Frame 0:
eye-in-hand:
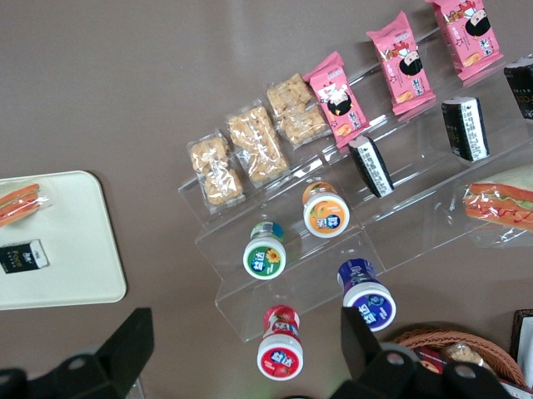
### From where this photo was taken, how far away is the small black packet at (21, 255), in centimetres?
59.3 centimetres from the camera.

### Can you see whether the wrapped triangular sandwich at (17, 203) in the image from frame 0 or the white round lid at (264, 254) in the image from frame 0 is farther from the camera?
The farther one is the wrapped triangular sandwich.

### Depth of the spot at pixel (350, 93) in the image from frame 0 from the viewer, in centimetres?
The camera is 45.2 centimetres from the spot at pixel (350, 93) in the image from frame 0.

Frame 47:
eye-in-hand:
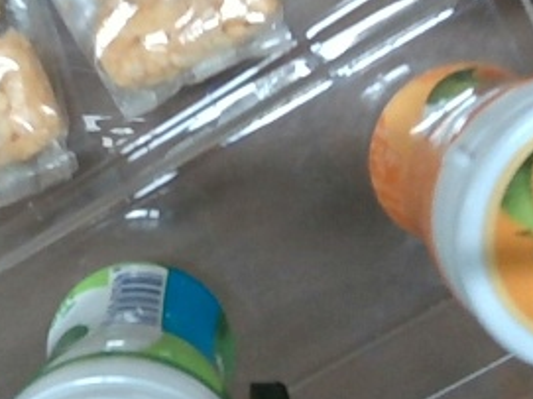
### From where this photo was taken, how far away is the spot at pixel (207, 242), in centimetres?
I'd estimate 30.9 centimetres.

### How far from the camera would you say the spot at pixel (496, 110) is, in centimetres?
The camera is 15.0 centimetres from the spot at pixel (496, 110).

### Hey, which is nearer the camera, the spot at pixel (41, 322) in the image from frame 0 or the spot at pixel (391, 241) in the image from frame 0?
The spot at pixel (391, 241) in the image from frame 0.

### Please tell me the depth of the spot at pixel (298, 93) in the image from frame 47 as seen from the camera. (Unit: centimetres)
29.7 centimetres, roughly.

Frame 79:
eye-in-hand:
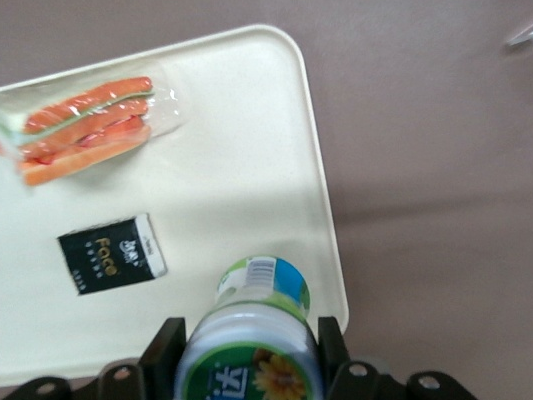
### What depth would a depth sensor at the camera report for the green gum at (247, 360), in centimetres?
Somewhere near 12.5 centimetres.

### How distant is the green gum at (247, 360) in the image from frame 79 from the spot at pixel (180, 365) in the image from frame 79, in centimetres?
~2.3 centimetres

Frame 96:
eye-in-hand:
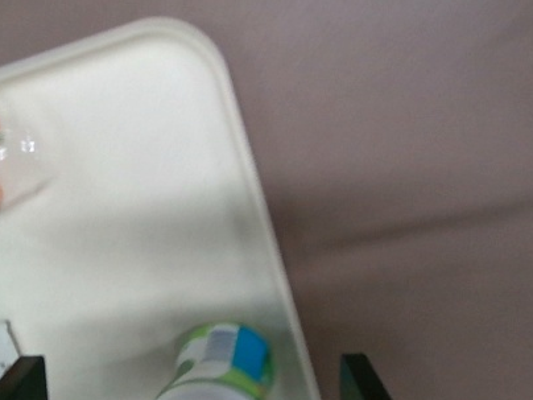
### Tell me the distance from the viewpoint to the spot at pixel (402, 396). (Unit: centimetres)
It's roughly 27.1 centimetres from the lens.

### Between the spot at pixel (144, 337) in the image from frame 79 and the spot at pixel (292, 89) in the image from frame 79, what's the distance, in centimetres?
It comes to 25.9 centimetres.

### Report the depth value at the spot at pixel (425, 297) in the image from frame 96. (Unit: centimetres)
Around 26.2 centimetres.

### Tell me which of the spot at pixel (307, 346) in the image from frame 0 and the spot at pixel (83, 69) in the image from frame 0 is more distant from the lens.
The spot at pixel (307, 346) in the image from frame 0 sits farther back.

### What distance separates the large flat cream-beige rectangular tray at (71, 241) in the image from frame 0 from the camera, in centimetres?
The camera is 61.2 centimetres from the large flat cream-beige rectangular tray at (71, 241) in the image from frame 0.

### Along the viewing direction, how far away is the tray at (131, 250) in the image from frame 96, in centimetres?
Its depth is about 26.1 centimetres.

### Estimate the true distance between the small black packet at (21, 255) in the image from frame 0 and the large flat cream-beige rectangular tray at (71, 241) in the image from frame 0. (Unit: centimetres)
It's about 8.7 centimetres.

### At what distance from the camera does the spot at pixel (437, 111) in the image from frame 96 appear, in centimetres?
It's roughly 24.5 centimetres from the lens.

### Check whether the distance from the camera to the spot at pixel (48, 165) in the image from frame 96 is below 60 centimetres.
Yes

